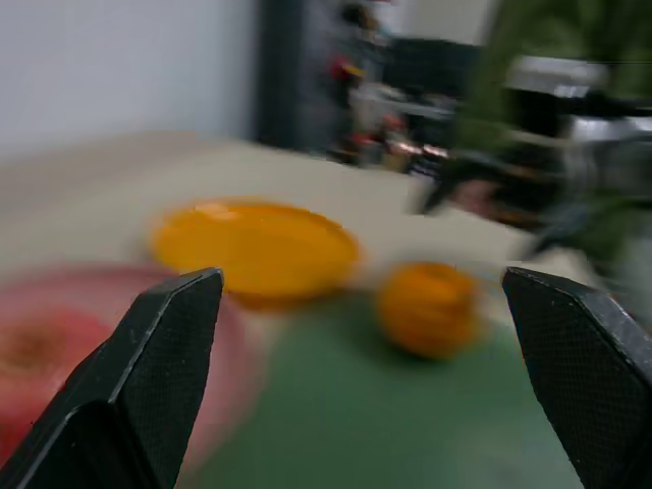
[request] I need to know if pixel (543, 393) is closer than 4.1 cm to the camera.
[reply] no
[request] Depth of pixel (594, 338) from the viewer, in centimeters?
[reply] Roughly 6.7 cm.
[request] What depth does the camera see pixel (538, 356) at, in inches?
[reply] It's 3.3 in away.
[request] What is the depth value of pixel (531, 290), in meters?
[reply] I'd estimate 0.086 m.
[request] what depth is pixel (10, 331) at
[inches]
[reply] Estimated at 9.4 in.
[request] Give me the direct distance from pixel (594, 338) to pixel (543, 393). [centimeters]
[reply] The distance is about 2.1 cm.
